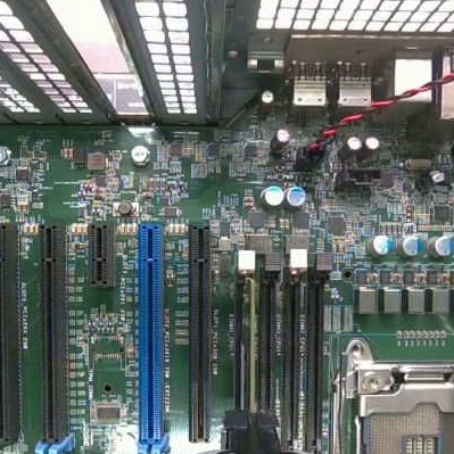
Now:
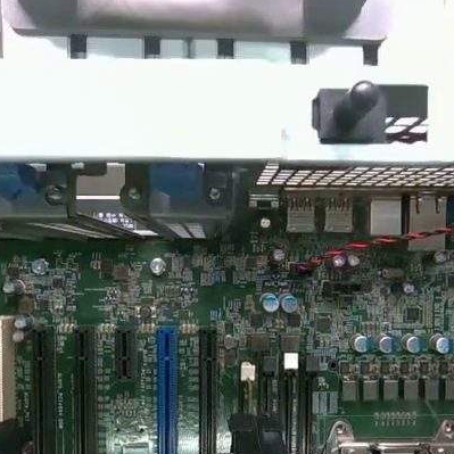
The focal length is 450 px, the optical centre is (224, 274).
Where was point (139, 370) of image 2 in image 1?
[118, 278]
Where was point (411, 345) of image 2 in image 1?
[440, 246]
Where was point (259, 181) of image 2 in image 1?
[260, 21]
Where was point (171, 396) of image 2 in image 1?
[155, 307]
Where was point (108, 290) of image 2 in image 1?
[82, 184]
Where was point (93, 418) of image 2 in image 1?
[63, 335]
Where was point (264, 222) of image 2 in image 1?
[266, 96]
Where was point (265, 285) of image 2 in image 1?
[267, 178]
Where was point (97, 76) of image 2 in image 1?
out of view
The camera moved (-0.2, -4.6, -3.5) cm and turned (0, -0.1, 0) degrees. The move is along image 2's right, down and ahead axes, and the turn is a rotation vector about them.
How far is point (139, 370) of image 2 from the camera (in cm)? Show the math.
Match in image 1: (118, 278)
Lens distortion: small
With the camera's turn undone = (118, 278) rotated by (0, 0.1, 0) degrees = (119, 278)
Disparity in y = 278 − 370 = -92 px
Pixels from centre = 278 − 274 = 4 px
Depth = (focal length × move down − pixels from centre × move ahead) / disparity = (450 × (-4.6) − 4 × (-3.5)) / (-92) = (-2070 − (-14)) / (-92) = -2056 / (-92) = 22.3 cm
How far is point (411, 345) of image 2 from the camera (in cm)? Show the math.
Match in image 1: (440, 246)
Lens distortion: small
With the camera's turn undone = (440, 246) rotated by (0, 0.1, 0) degrees = (441, 246)
Disparity in y = 246 − 345 = -99 px
Pixels from centre = 246 − 274 = -28 px
Depth = (focal length × move down − pixels from centre × move ahead) / disparity = (450 × (-4.6) − (-28) × (-3.5)) / (-99) = (-2070 − 98) / (-99) = -2168 / (-99) = 21.9 cm
